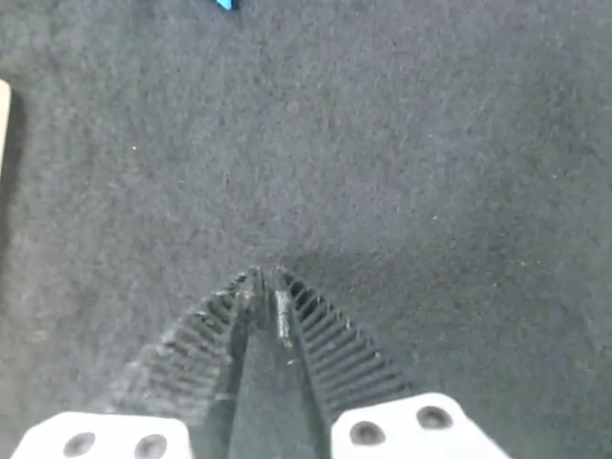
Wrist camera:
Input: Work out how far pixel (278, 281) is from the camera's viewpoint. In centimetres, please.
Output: 12.4 cm
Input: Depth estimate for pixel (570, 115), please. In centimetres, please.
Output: 14.1 cm
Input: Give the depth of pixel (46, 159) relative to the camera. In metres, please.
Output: 0.129 m
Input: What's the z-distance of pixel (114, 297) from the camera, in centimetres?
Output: 13.2 cm
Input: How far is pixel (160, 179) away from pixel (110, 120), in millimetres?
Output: 23 mm
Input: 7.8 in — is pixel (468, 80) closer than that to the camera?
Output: Yes
